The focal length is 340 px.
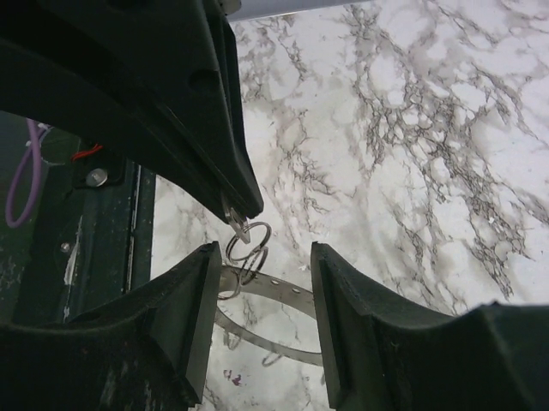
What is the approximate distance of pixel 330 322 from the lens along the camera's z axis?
99 mm

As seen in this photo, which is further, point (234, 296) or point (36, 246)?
point (36, 246)

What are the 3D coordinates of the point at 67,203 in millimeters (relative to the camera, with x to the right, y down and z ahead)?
(-279, -6, 443)

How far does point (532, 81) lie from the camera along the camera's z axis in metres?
0.481

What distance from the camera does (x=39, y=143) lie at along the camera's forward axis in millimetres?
501

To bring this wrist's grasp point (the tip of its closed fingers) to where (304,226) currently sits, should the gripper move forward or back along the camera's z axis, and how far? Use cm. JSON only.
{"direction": "forward", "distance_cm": 25.0}

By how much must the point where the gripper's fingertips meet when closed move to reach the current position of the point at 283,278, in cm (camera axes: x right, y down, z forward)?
(1.3, 5.8, 22.1)

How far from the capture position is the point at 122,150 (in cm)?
9.9

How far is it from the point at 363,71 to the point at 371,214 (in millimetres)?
252

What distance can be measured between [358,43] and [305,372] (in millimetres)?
502

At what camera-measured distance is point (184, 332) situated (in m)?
0.095

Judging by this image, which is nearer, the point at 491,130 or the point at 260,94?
the point at 491,130

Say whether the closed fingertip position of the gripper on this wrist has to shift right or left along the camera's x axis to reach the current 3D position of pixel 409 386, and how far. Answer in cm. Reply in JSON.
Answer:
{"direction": "right", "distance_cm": 2.5}

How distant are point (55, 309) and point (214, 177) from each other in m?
0.357

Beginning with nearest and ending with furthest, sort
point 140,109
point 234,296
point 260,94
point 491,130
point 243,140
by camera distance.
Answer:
1. point 140,109
2. point 243,140
3. point 234,296
4. point 491,130
5. point 260,94

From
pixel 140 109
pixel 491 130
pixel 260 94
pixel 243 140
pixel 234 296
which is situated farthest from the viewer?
pixel 260 94

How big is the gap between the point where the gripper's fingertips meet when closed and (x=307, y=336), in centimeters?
22.3

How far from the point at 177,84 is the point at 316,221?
1.083ft

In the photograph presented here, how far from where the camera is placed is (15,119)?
0.530 m

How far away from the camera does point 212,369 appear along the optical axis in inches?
13.07

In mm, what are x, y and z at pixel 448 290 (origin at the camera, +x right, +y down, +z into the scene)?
(179, 87, 349)

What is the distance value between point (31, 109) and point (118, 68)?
22mm

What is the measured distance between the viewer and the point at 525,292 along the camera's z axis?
34.2 centimetres

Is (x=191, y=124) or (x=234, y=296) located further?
(x=234, y=296)

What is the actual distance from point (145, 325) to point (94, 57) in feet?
0.204

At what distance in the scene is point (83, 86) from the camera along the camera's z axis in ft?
0.250

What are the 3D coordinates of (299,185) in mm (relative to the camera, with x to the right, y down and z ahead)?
(29, -29, 428)
